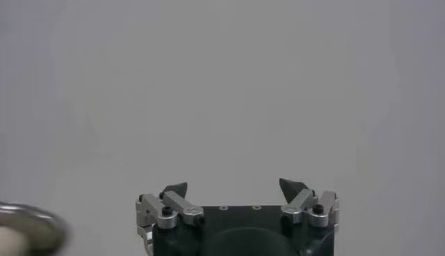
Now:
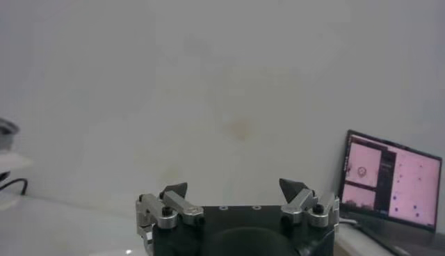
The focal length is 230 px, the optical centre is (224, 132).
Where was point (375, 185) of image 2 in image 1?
out of view
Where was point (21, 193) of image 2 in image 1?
out of view
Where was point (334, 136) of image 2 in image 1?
out of view
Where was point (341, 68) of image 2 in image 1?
out of view
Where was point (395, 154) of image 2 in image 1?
out of view
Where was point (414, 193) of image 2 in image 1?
out of view
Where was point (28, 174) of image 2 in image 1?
out of view
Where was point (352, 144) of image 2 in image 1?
out of view
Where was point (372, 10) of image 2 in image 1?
out of view
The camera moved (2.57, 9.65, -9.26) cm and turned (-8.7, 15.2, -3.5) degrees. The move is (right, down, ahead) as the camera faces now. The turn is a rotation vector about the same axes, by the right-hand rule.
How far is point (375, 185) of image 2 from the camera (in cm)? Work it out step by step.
In image 1: out of view, so can't triangulate
Estimated depth ≈ 70.4 cm
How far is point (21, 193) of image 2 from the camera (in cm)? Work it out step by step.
In image 1: out of view, so can't triangulate
Estimated depth ≈ 58.8 cm
